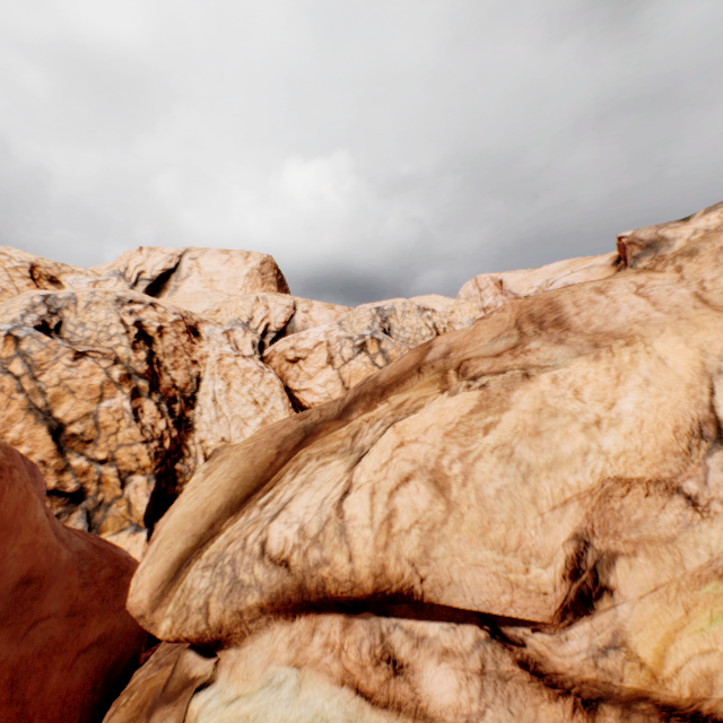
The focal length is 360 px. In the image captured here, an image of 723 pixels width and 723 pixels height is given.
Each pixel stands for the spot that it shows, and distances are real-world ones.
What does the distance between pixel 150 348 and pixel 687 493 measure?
31.3 m

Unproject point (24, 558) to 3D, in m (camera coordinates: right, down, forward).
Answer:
(-6.62, 3.87, 7.09)

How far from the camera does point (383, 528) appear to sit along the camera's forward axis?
3928 mm

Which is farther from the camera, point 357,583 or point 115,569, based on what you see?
point 115,569

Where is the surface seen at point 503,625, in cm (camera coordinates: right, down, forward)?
(158, 293, 402)

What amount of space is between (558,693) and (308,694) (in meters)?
3.00

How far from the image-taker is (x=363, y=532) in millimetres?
4031

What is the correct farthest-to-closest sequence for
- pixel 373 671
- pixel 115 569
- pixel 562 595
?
1. pixel 115 569
2. pixel 373 671
3. pixel 562 595

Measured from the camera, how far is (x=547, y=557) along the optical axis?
377cm

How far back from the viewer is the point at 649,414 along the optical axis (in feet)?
13.8

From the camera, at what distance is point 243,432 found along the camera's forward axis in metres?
31.5

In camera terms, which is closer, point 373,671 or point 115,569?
point 373,671

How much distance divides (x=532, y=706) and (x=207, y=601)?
4.51 m

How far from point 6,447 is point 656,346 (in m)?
12.9

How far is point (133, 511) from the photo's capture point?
78.2ft

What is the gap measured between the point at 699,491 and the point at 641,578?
1.19 metres

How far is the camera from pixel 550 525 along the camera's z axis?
3875mm

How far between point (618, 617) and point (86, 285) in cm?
7934

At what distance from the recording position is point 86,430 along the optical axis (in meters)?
23.5

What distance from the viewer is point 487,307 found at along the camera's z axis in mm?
51562

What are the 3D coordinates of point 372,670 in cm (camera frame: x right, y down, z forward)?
(13, 372, 436)

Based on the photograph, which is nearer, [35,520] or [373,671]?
[373,671]

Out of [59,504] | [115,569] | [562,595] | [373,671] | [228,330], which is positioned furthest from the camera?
[228,330]
